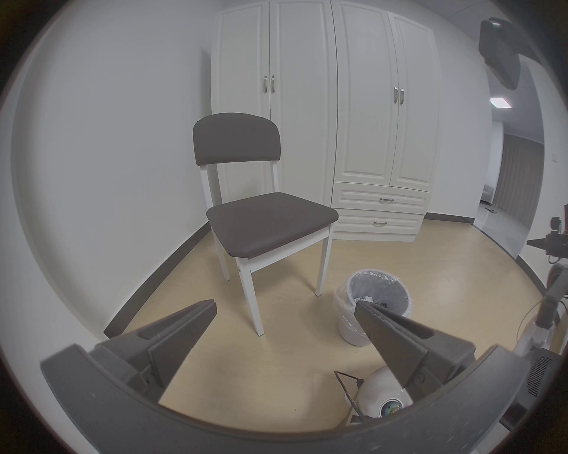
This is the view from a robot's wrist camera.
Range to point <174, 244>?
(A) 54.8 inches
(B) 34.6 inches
(B) 34.6 inches
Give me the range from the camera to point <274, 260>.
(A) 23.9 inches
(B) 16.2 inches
(B) 16.2 inches
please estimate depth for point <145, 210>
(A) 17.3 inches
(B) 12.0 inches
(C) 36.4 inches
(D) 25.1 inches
(D) 25.1 inches
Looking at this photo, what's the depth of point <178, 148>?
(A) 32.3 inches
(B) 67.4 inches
(A) 32.3 inches
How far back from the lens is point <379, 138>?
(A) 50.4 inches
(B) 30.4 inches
(B) 30.4 inches
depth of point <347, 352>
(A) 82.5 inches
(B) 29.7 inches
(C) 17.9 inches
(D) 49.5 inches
(C) 17.9 inches
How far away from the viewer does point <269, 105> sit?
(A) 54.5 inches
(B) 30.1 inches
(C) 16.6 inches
(B) 30.1 inches
